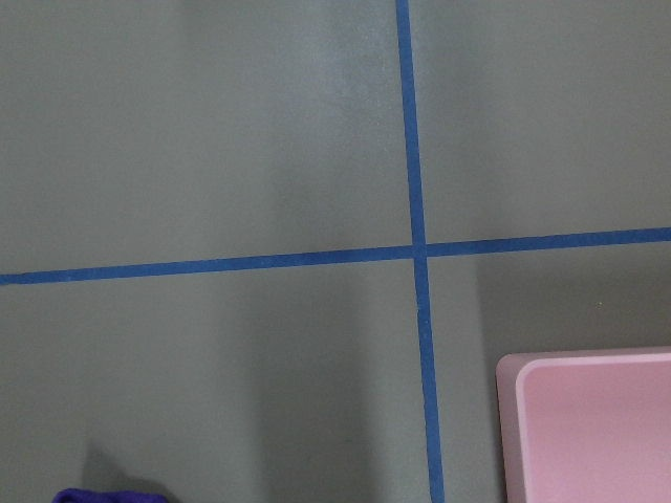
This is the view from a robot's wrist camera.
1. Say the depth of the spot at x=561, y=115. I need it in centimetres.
Approximately 36.7 centimetres.
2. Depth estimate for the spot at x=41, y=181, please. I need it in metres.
0.415 metres from the camera.
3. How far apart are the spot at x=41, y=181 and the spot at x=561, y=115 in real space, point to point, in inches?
It comes to 16.9 inches.
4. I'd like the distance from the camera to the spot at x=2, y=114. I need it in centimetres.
Estimated at 42.7 centimetres.
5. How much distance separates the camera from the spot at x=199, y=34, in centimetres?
Approximately 41.0 centimetres.
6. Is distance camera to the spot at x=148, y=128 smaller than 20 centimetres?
No
